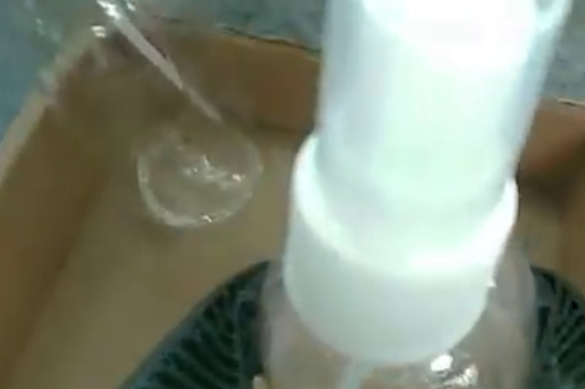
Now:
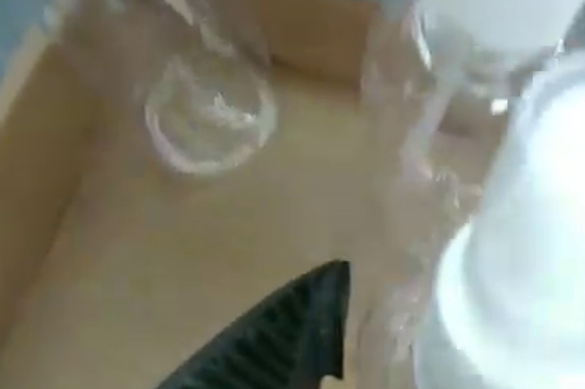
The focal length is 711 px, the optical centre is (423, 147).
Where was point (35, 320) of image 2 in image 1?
[33, 381]
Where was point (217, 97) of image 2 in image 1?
[206, 158]
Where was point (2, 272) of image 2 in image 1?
[2, 333]
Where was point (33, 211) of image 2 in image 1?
[32, 273]
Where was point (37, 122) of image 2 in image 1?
[36, 186]
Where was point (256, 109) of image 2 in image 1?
[244, 169]
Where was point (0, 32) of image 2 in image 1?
[3, 113]
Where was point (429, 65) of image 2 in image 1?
moved
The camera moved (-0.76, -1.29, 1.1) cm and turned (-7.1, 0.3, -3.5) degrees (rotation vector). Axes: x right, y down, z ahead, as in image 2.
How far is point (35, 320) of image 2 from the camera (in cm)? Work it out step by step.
In image 1: (33, 381)
Lens distortion: small
With the camera's turn undone = (33, 381) rotated by (7.1, -0.3, 3.5) degrees = (29, 264)
Shift in y = 264 − 320 = -56 px
Pixels from centre = 264 − 147 = 117 px
Depth = (focal length × move down − pixels from centre × move ahead) ÷ shift = (711 × (-1.29) − 117 × 1.1) ÷ (-56) = (-917.19 − 128.7) ÷ (-56) = -1045.89 ÷ (-56) = 18.7 cm
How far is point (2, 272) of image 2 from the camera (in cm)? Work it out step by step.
In image 1: (2, 333)
Lens distortion: small
With the camera's turn undone = (2, 333) rotated by (7.1, -0.3, 3.5) degrees = (-1, 216)
Shift in y = 216 − 272 = -56 px
Pixels from centre = 216 − 147 = 69 px
Depth = (focal length × move down − pixels from centre × move ahead) ÷ shift = (711 × (-1.29) − 69 × 1.1) ÷ (-56) = (-917.19 − 75.9) ÷ (-56) = -993.09 ÷ (-56) = 17.7 cm
